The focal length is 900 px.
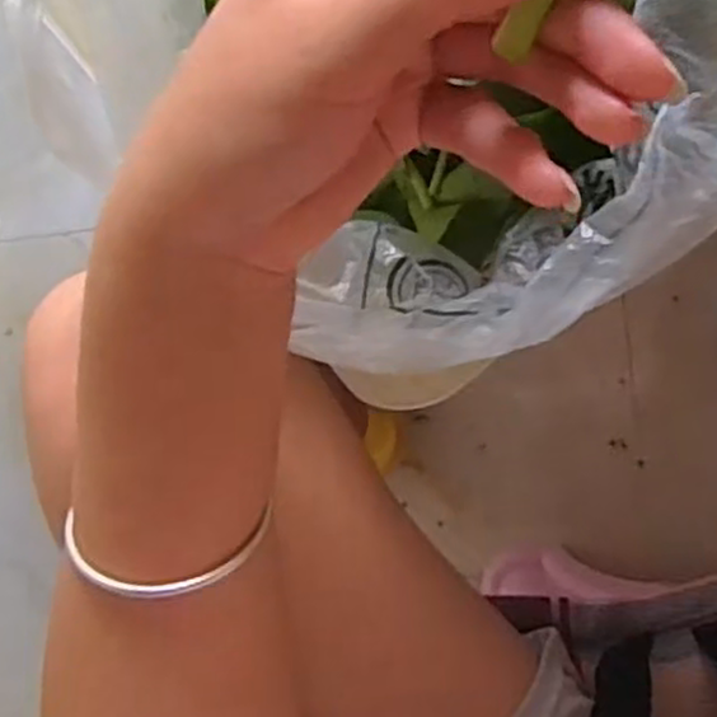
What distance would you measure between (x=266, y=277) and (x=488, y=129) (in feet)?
0.227

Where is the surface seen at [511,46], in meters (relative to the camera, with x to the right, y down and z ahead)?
(0.036, -0.073, 0.203)

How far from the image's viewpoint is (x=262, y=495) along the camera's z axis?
0.946 ft

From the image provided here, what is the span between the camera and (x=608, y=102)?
193mm

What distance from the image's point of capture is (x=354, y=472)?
15.56 inches

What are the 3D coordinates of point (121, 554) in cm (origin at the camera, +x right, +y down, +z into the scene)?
(-6.8, 5.6, 27.1)

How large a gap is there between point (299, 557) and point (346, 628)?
47 millimetres

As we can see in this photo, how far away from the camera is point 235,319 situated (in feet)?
0.777

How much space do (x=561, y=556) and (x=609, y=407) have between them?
14.5cm

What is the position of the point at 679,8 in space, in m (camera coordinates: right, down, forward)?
(0.098, -0.107, 0.262)

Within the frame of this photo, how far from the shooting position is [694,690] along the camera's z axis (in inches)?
21.04

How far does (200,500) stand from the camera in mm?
263

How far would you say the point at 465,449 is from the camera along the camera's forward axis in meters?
0.849

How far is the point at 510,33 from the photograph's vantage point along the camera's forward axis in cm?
20.2

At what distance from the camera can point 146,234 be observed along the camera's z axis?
0.215m
